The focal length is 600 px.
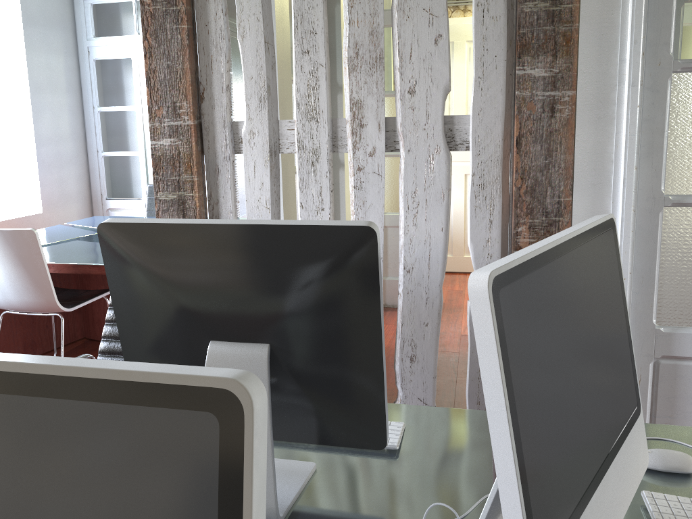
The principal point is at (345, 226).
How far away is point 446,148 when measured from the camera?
199cm

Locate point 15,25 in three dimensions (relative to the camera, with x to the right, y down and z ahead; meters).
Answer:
(-2.79, -1.69, 5.05)

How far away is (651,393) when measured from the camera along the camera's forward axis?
1998 millimetres

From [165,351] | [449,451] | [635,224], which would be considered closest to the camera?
[165,351]

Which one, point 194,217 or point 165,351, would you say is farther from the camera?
point 194,217

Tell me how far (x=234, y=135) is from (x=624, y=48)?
1.31m

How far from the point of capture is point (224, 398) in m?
0.35

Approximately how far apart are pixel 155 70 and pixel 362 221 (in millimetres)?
1497

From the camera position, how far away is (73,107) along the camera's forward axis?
5677mm

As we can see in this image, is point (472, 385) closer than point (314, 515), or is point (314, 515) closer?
point (314, 515)

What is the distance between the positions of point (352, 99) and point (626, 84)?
855 millimetres

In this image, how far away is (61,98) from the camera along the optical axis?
552cm

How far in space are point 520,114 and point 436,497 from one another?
125cm

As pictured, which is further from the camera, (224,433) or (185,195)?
(185,195)

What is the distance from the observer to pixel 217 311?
99cm

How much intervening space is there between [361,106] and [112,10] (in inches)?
193

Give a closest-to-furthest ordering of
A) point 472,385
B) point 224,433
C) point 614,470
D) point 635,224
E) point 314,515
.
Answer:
point 224,433
point 614,470
point 314,515
point 635,224
point 472,385

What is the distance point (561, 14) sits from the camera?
5.95 ft

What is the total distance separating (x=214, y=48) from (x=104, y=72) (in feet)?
14.9

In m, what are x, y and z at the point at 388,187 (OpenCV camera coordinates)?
(0.31, -0.29, 4.43)

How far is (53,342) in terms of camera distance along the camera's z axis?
12.6 feet

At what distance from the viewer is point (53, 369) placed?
0.38 meters

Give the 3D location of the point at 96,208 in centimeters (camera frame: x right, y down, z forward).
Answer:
(-248, -17, 594)
